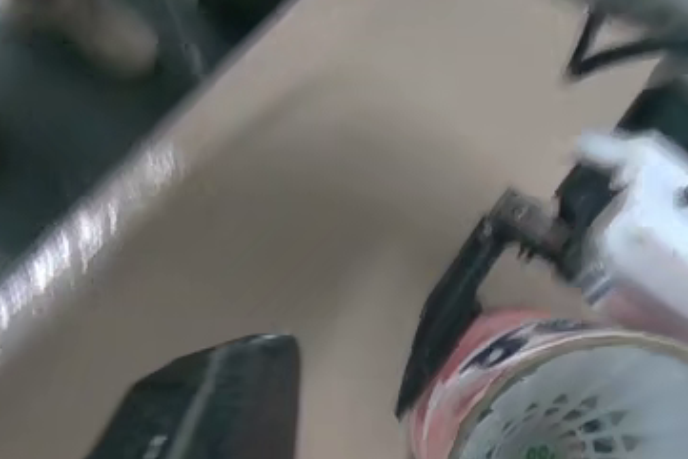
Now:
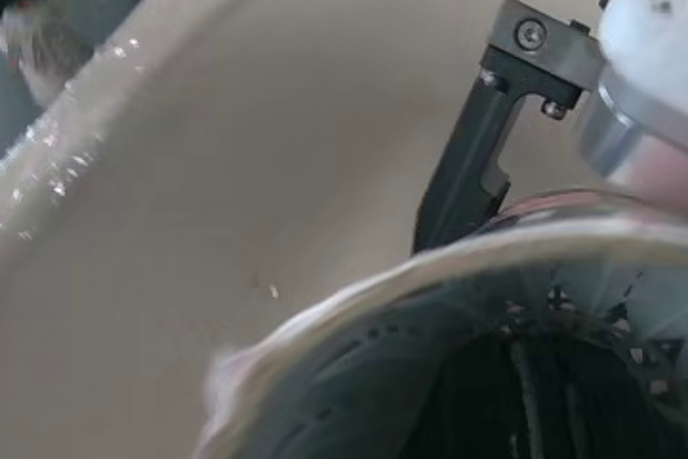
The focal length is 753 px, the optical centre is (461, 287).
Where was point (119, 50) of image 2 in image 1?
[162, 158]
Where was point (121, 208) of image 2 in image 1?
[169, 278]
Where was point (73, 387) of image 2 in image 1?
hidden
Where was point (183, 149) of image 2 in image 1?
[216, 239]
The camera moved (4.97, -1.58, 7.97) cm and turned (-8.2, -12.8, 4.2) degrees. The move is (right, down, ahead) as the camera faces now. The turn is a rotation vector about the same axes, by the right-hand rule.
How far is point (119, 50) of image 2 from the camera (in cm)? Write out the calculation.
Same point in image 1: (162, 158)
Lens distortion: small
With the camera's turn undone = (162, 158) rotated by (8.2, 12.8, -4.2) degrees = (325, 71)
Shift in x = 325 - 119 = 206 px
Pixels from centre = 325 - 461 = -136 px
Depth = (focal length * move right - pixels from centre * move ahead) / shift = (753 * 4.97 - (-136) * 7.97) / 206 = (3742.41 - (-1083.92)) / 206 = 4826.33 / 206 = 23.4 cm
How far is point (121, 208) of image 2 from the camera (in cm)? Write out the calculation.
Same point in image 1: (169, 278)
Lens distortion: small
With the camera's turn undone = (169, 278) rotated by (8.2, 12.8, -4.2) degrees = (344, 187)
Shift in x = 344 - 121 = 223 px
Pixels from centre = 344 - 461 = -117 px
Depth = (focal length * move right - pixels from centre * move ahead) / shift = (753 * 4.97 - (-117) * 7.97) / 223 = (3742.41 - (-932.49)) / 223 = 4674.9 / 223 = 21.0 cm
